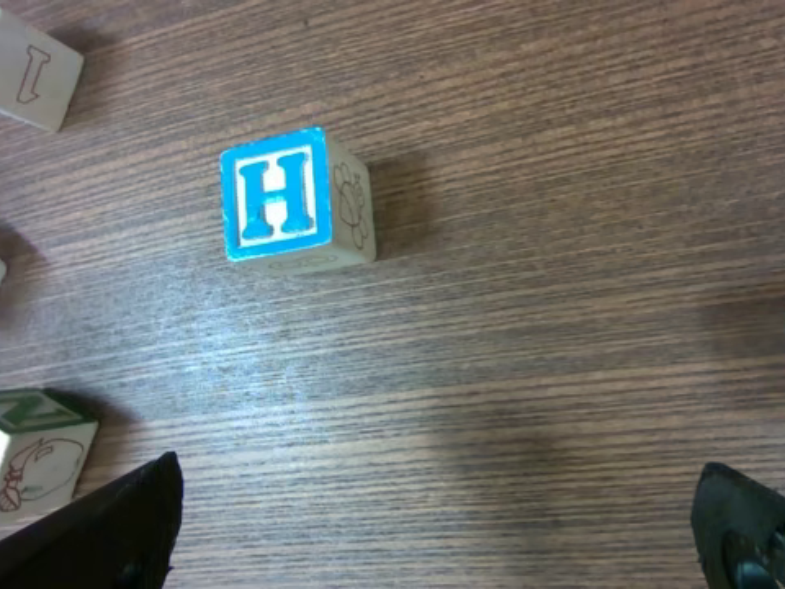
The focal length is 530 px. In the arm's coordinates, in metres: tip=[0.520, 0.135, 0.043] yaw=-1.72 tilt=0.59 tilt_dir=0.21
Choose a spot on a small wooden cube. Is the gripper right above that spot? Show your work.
Small wooden cube: at (8, 444)
Where the gripper would land: (480, 442)
Error right in the picture: about -0.131 m
Error up in the picture: about -0.003 m
Picture right, in the arm's axes = (cos(yaw), sin(yaw)) = (cos(-1.72), sin(-1.72)) = (-0.149, -0.989)
Picture up, in the arm's axes = (-sin(yaw), cos(yaw)) = (0.989, -0.149)
Move = error right * picture right + error up * picture up = -0.131 * (-0.149, -0.989) + (-0.003) * (0.989, -0.149) = (0.017, 0.130) m
Goal = tip + move = (0.520, 0.135) + (0.017, 0.130) = (0.537, 0.265) m
Distance to move = sqrt(0.017^2 + 0.130^2) = 0.131 m
Lined up (within 0.02 m)? 0.131 >= 0.02, so no
